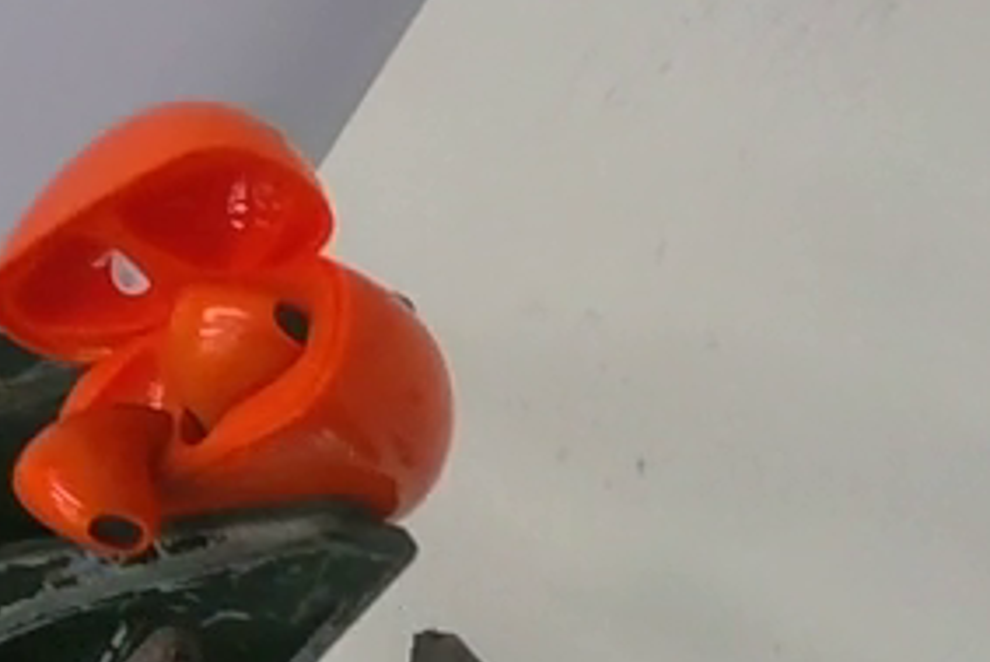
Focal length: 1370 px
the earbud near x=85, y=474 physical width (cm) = 1.6
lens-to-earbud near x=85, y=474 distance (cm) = 14.7
